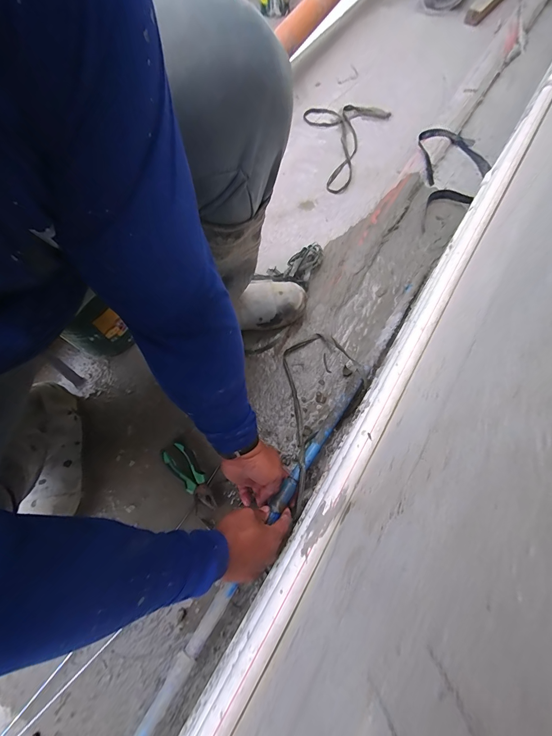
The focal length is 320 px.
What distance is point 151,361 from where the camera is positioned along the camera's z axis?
36.5 cm

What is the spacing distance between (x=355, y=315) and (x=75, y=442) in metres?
0.633

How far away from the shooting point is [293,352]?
704 mm

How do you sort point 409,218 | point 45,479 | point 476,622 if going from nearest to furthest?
point 476,622
point 45,479
point 409,218

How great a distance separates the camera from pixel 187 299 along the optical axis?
0.935 feet

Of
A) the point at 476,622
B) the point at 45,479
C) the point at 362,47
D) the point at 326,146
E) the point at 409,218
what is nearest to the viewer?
the point at 476,622

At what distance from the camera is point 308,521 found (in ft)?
1.192

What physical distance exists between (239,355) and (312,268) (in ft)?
1.495

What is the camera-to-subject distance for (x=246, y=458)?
48.2 centimetres

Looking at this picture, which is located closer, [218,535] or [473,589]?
[473,589]

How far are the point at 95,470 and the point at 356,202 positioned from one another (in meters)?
0.890

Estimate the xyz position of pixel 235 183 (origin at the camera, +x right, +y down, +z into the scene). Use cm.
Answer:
(-4.7, -21.1, 36.5)

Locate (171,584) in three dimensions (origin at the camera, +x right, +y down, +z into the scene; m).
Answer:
(-0.114, 0.236, 0.349)

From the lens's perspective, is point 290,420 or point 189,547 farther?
point 290,420

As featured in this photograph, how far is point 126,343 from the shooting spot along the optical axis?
0.712m

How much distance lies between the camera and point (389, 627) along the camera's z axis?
11.4 cm

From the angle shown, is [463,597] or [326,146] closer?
[463,597]

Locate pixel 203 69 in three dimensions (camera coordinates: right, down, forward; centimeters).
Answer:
(-6.6, -27.1, 29.0)

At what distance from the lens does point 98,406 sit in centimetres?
68.0

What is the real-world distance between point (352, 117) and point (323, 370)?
80.6 centimetres

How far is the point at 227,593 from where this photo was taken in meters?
0.465

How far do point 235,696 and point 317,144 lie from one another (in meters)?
1.167

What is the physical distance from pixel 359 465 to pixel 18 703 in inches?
25.89
